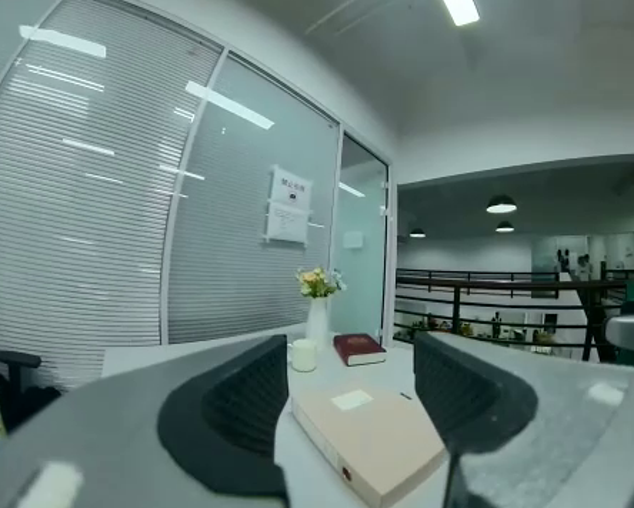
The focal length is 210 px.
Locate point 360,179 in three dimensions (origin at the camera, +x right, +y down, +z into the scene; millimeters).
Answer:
(404, -712, 1931)

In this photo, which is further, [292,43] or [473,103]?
[473,103]

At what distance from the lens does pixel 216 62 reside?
94.3cm

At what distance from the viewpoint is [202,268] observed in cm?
105.5

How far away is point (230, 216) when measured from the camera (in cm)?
113.4

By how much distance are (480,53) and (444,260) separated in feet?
16.624

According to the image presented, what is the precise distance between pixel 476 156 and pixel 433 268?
4484mm

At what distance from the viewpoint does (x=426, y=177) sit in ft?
6.768

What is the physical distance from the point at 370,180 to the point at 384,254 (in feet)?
2.657

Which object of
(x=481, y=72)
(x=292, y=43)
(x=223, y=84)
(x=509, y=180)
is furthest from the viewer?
(x=509, y=180)

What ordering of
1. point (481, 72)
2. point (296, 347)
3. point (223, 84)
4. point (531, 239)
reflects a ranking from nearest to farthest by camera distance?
point (296, 347)
point (223, 84)
point (481, 72)
point (531, 239)

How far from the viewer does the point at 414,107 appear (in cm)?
214.2

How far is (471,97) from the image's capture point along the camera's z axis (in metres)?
1.622

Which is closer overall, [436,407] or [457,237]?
[436,407]

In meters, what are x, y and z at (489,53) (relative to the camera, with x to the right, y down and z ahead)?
(1.746, -2.102, 1.241)

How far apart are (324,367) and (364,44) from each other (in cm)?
266.3

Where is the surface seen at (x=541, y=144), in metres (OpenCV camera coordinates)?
(2.035, -0.966, 1.176)

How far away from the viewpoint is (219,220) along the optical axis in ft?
3.603

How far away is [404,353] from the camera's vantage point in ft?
2.725

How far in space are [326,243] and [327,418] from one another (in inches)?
50.86

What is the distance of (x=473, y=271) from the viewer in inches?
190.57

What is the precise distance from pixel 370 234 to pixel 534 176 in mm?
4248
